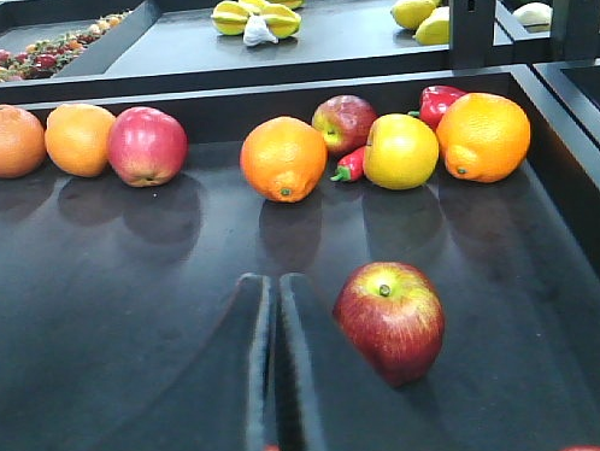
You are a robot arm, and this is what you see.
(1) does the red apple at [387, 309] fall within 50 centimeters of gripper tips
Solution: Yes.
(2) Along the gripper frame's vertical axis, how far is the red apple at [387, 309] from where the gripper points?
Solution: Down 15.6 centimeters.
